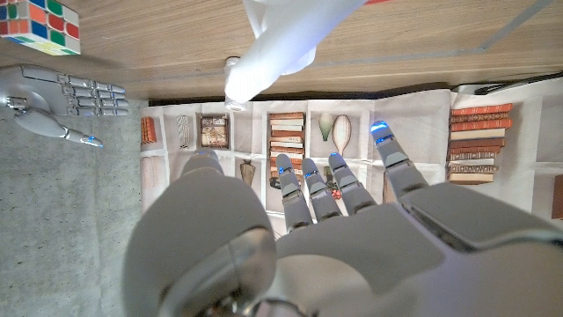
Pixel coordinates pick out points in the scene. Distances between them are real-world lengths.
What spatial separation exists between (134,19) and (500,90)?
2.597 ft

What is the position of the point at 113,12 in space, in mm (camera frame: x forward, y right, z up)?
(296, -257, 217)

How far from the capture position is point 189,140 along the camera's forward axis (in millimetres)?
865

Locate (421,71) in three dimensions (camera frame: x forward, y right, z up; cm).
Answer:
(46.0, 32.9, 20.9)

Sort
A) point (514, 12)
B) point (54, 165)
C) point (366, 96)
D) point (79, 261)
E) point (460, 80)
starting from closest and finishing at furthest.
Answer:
point (514, 12) → point (460, 80) → point (366, 96) → point (54, 165) → point (79, 261)

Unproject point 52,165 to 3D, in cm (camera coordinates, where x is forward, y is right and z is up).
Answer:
(72.8, -85.9, 1.1)

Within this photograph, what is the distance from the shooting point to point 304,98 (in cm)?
68.5

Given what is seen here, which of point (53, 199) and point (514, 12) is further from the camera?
point (53, 199)

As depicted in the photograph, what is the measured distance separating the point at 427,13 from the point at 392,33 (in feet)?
0.173

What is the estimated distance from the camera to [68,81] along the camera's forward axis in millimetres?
417

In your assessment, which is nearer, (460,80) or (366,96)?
(460,80)

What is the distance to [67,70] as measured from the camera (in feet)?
1.866

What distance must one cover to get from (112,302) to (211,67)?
1.144 meters

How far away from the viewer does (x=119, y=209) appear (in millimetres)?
955

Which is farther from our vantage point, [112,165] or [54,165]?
[112,165]

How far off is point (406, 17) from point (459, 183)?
0.495 m

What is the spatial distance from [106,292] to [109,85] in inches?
36.99

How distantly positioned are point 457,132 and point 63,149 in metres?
1.352

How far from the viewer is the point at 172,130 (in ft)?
2.941

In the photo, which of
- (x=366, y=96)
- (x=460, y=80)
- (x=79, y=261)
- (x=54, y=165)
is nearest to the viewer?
(x=460, y=80)

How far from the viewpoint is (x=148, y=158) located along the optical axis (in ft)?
2.876

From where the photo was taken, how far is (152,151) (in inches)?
34.77

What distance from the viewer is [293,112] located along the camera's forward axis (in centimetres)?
67.5
